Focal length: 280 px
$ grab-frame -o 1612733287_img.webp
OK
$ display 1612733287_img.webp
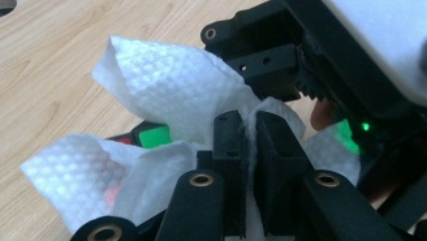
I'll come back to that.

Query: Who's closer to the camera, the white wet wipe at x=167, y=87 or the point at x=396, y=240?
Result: the point at x=396, y=240
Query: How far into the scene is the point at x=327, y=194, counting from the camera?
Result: 63 mm
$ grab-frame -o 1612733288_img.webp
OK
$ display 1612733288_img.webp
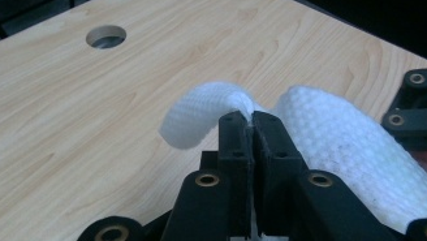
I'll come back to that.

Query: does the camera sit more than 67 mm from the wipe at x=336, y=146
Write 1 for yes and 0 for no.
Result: 1
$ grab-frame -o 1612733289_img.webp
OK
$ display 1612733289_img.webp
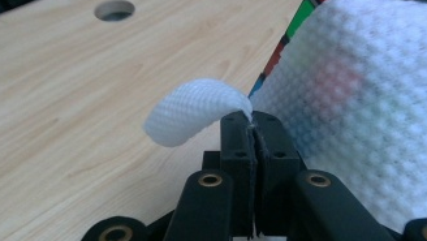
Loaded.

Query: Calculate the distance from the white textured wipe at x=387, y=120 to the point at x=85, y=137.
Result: 226 mm
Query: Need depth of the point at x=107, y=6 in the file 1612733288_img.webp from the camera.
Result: 401 mm
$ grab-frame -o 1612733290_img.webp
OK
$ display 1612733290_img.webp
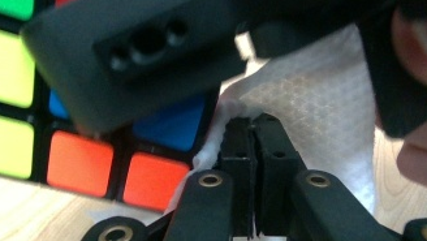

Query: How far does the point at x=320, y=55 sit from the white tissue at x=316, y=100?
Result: 18 mm
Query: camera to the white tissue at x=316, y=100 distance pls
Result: 114 mm
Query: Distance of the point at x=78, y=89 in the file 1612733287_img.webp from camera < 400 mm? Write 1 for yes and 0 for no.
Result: 1
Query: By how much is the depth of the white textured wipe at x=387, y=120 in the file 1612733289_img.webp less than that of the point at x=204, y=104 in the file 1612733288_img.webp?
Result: 28 mm
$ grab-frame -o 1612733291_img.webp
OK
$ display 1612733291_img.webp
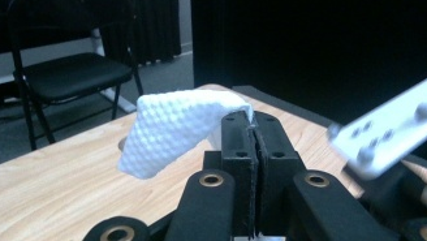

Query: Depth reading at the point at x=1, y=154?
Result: 1384 mm
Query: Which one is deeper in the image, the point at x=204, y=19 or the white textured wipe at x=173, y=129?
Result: the point at x=204, y=19
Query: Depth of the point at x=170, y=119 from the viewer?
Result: 135 mm
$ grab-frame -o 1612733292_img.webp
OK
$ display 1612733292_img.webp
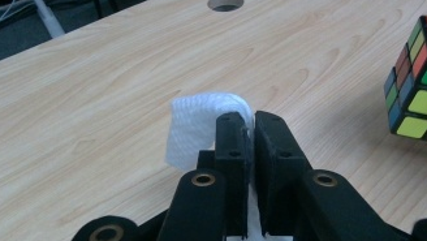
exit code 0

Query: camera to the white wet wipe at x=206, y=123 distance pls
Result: 125 mm
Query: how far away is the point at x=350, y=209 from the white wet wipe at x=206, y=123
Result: 76 mm
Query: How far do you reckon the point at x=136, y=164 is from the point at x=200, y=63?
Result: 134 mm
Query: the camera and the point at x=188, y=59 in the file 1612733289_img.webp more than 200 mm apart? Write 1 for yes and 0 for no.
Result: 1
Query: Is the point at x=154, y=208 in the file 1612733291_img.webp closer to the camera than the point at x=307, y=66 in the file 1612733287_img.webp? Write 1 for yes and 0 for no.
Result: 0
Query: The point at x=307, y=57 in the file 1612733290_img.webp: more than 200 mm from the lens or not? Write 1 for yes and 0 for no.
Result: 0
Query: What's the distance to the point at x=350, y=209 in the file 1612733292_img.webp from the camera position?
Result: 59 mm
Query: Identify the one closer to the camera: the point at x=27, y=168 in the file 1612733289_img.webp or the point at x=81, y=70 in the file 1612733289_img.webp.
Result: the point at x=27, y=168 in the file 1612733289_img.webp
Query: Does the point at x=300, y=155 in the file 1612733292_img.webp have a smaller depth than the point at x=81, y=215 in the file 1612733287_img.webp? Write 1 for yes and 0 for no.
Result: 1
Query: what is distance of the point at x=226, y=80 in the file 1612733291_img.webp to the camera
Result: 1292 mm
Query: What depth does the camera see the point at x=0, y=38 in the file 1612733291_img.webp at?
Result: 1495 mm
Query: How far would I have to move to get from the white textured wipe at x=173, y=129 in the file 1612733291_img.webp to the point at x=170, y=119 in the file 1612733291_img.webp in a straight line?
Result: 6 mm
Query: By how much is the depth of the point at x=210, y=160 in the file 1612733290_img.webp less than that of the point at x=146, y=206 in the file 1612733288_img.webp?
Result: 125 mm
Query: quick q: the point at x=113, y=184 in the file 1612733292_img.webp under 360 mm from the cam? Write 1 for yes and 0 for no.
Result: 1
